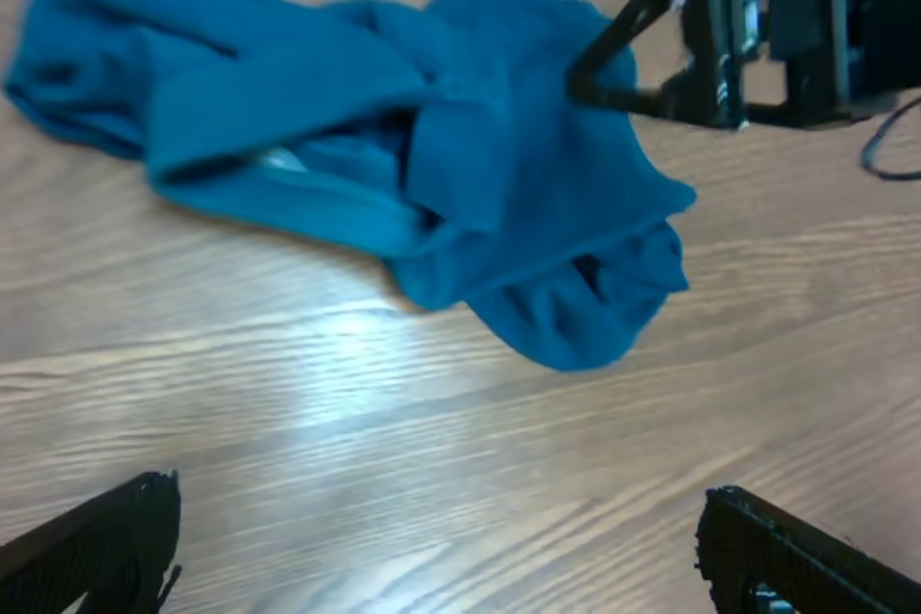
(1) How far do the fingertips need to slide left or right to match up with the fabric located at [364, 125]? Tell me briefly.
Solution: Best guess: 0.046 m left.
(2) How far does the arm still need to advance before the fingertips are even with the fabric? Tell me briefly.
Solution: 0.265 m along the approach axis.
